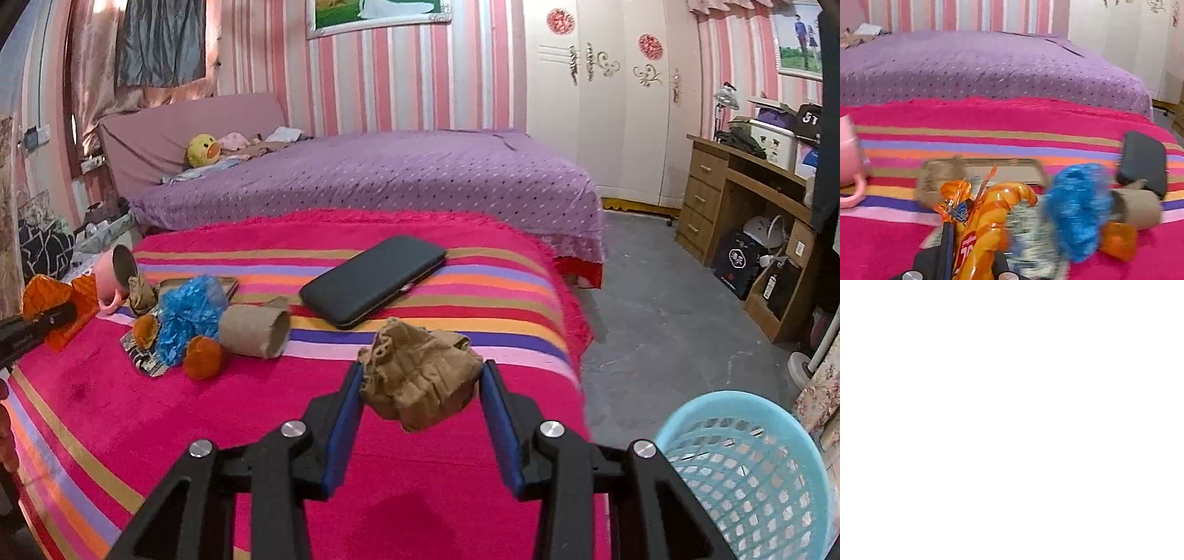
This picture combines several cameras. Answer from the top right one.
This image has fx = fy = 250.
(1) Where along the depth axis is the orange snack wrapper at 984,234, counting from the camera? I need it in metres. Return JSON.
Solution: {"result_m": 0.084}
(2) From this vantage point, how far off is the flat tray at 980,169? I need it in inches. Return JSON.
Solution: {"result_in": 11.8}
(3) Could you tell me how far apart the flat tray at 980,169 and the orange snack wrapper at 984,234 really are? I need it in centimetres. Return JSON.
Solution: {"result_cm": 21.9}
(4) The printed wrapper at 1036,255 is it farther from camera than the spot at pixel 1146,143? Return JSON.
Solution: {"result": false}
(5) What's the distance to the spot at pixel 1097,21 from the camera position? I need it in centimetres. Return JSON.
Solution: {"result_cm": 216.0}
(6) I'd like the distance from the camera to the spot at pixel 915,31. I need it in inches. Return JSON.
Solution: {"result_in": 95.8}
